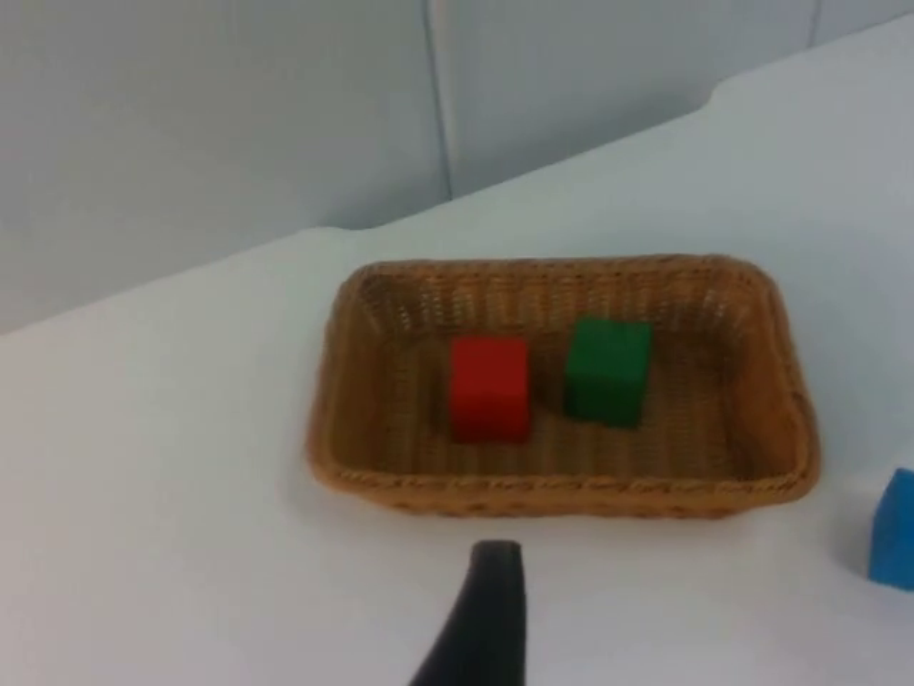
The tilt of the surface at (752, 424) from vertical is 22°.
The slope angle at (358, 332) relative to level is 73°.
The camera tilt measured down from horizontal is 47°.
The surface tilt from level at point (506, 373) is 1°.
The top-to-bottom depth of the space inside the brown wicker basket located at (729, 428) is 0.056 metres.
